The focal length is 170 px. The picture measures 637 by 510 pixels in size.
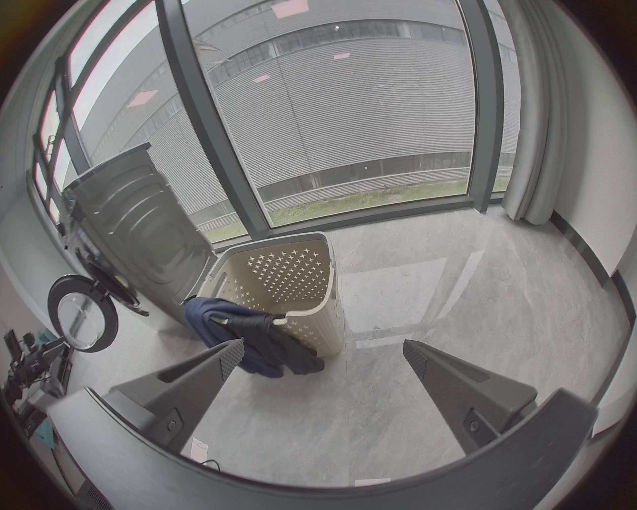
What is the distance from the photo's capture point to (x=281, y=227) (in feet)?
3.88

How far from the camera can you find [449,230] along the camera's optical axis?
0.83 m

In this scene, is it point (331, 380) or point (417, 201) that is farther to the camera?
point (417, 201)

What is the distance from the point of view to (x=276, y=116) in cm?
72.7

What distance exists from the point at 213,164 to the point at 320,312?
0.90 metres

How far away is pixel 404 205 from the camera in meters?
1.03

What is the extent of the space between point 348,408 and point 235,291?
53.5 cm

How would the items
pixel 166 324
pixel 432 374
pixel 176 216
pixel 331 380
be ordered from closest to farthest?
pixel 432 374 < pixel 331 380 < pixel 176 216 < pixel 166 324

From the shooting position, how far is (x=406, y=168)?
896mm

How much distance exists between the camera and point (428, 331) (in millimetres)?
515

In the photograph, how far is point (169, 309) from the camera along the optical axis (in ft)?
1.67

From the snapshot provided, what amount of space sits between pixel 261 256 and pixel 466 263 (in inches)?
35.22

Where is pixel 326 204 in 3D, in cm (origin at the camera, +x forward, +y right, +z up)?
(107.7, 4.9, 31.9)

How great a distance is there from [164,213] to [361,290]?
2.907 feet

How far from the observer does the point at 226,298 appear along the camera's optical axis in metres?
0.51

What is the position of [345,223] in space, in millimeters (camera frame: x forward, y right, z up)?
(1075, 166, 194)

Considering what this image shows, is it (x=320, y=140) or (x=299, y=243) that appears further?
(x=320, y=140)

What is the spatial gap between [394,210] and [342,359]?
896 mm

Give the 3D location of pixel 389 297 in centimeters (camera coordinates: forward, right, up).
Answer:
(66.0, 28.6, -17.8)

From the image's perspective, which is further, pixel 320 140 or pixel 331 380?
pixel 320 140

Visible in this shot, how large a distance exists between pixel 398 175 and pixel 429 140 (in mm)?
281

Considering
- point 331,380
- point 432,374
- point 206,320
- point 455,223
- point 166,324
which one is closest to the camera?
point 432,374

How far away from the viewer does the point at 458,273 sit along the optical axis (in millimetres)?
638
